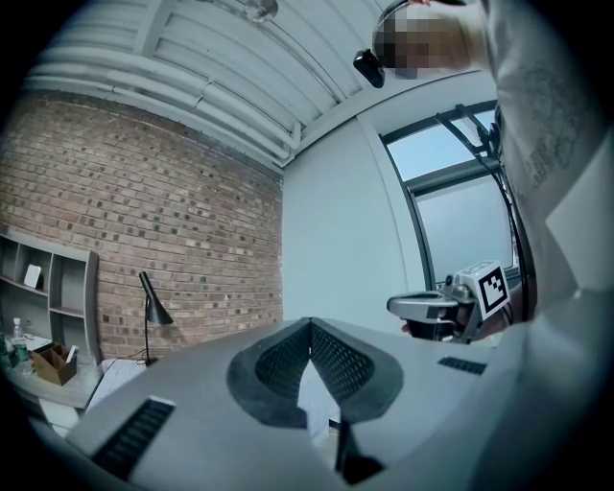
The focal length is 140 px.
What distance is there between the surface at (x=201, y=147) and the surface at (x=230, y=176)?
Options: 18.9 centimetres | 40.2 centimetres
40.2 centimetres
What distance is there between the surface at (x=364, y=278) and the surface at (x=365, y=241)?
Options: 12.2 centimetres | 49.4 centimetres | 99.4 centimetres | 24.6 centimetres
24.6 centimetres
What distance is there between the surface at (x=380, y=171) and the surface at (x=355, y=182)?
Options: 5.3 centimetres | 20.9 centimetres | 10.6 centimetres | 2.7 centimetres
20.9 centimetres
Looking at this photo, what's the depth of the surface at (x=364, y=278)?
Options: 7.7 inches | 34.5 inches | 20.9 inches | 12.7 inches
34.5 inches
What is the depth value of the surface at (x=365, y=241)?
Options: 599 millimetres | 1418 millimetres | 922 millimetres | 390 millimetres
922 millimetres
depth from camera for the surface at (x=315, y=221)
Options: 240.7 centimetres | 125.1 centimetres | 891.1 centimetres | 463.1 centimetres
125.1 centimetres
